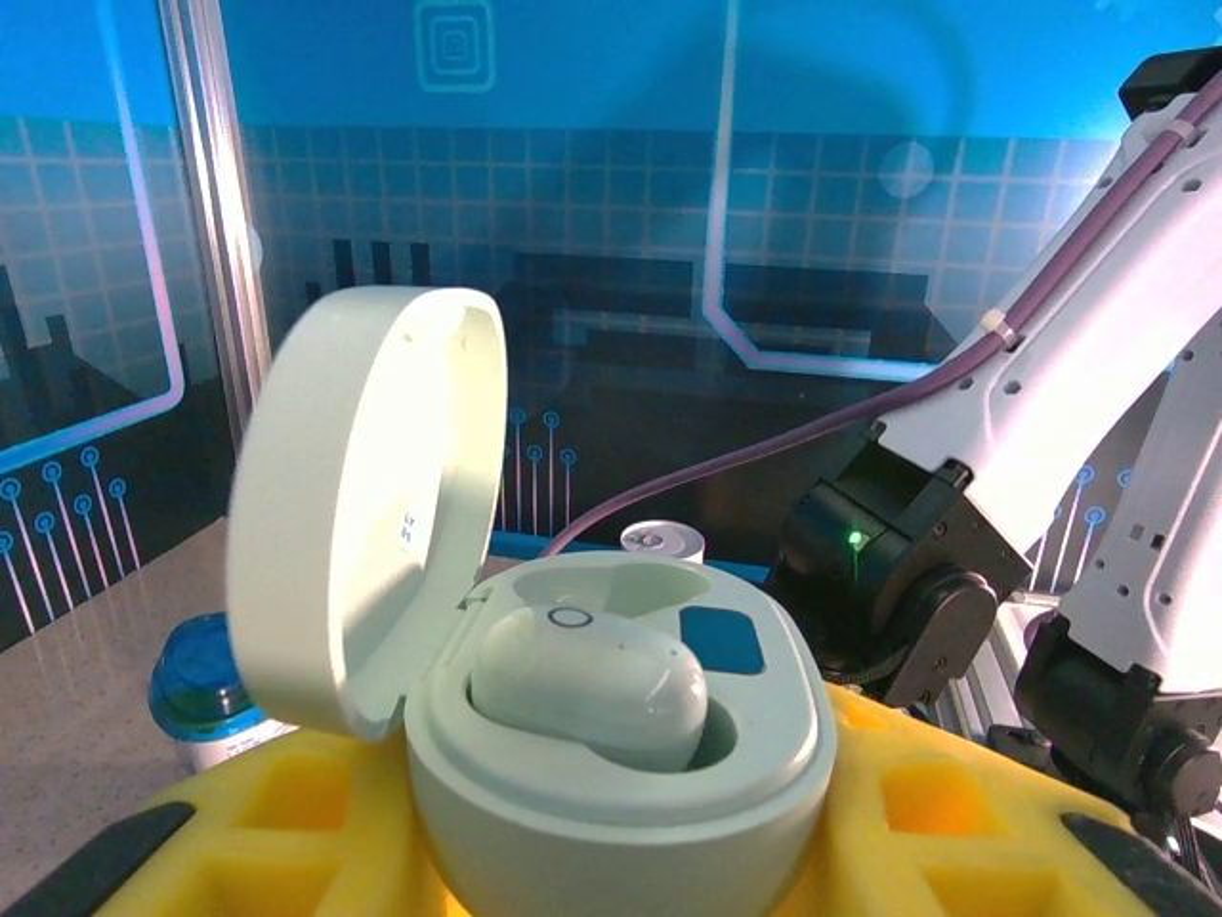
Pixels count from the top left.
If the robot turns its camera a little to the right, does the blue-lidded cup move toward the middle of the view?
no
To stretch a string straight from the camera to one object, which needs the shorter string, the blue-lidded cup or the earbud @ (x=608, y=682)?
the earbud
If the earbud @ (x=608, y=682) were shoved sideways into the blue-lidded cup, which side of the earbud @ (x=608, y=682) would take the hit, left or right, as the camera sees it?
left
